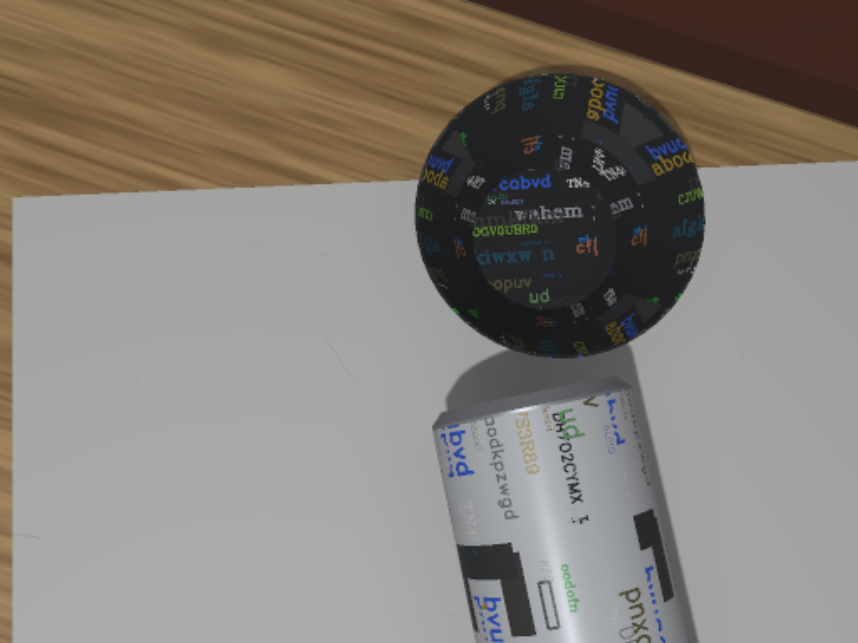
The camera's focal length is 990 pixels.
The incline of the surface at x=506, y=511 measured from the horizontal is 29°.
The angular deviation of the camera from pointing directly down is 6°.
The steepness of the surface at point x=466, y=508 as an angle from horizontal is 58°.
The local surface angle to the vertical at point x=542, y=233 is 90°.
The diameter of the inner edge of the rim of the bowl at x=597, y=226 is 9 centimeters.
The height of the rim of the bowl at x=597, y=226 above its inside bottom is 4 centimeters.
